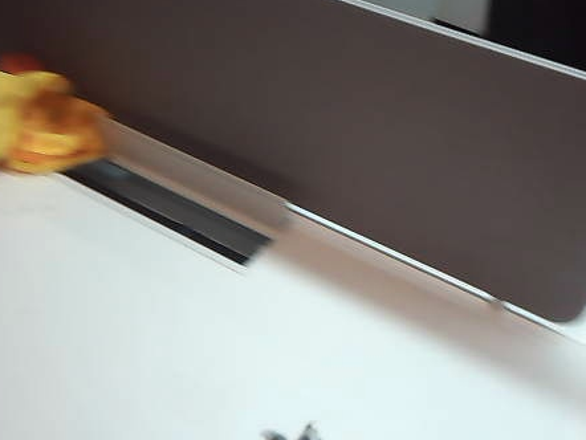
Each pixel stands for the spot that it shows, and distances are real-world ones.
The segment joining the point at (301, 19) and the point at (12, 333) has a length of 50cm.
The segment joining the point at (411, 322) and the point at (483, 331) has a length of 10cm.
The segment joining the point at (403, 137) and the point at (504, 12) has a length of 121cm.
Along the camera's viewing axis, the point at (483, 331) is 77cm out.
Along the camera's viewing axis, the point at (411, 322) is 78cm out.
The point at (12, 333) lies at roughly 72cm from the camera.
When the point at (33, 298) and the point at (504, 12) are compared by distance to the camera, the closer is the point at (33, 298).
